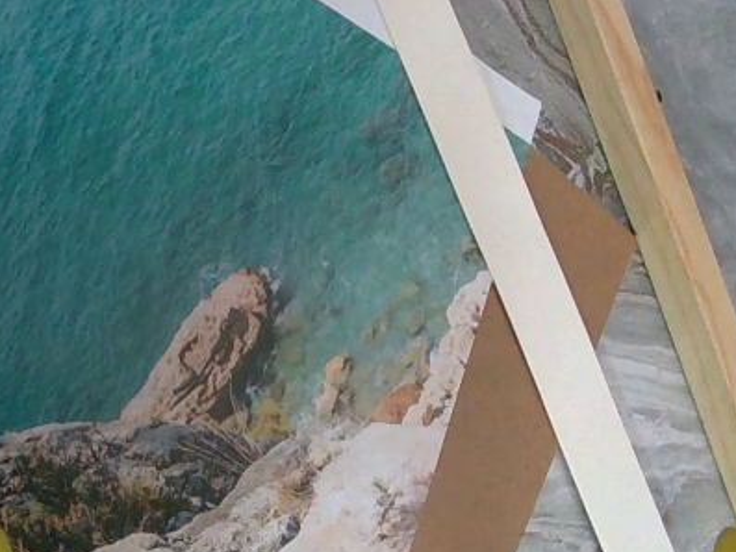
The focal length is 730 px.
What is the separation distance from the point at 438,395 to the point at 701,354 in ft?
0.33

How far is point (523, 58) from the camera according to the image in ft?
0.76

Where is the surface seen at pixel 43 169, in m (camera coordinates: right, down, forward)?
(-0.070, -0.023, 0.155)

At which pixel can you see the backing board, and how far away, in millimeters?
[490, 462], 195 millimeters

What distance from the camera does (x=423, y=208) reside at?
0.20 meters

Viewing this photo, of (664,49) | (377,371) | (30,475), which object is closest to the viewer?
(30,475)

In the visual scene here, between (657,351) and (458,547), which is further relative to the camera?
(657,351)

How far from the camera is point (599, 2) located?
0.784ft

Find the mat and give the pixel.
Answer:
(481, 202)

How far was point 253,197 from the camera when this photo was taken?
0.18m

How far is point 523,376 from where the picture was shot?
0.20 meters

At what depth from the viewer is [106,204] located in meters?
0.16

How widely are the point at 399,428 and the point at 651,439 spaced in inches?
3.54

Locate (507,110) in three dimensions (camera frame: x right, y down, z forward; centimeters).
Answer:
(4.2, -5.0, 22.1)

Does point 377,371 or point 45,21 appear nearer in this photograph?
point 45,21

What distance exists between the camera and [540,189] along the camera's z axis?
22.1 cm

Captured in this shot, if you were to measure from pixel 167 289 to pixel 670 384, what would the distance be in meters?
0.16

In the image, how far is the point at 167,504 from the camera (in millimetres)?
154

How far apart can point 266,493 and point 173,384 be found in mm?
33
